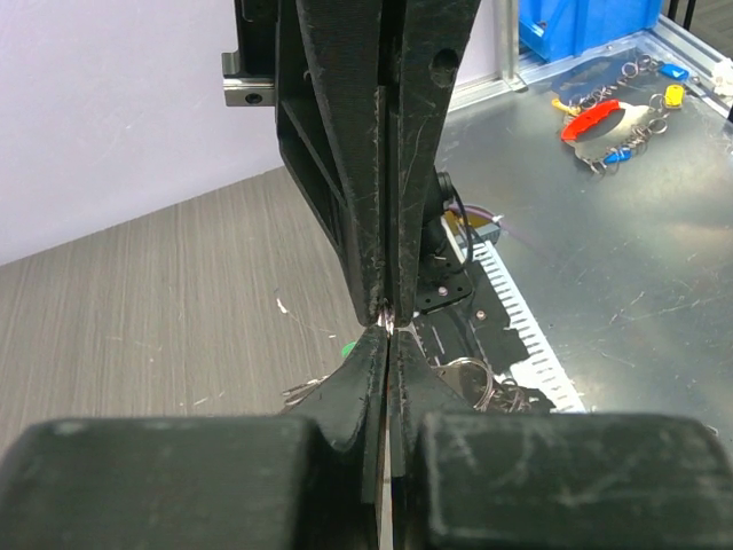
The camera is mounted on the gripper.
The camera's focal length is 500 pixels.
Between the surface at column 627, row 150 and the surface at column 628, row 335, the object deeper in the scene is the surface at column 627, row 150.
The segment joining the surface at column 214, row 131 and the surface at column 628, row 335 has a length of 65cm.
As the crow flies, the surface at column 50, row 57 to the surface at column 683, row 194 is 83cm.
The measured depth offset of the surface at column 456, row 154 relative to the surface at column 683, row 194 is 15cm.
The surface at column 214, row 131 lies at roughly 79cm from the camera.
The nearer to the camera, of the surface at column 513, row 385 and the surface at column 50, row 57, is the surface at column 513, row 385.
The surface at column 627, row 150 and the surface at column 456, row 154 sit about 24cm from each other.
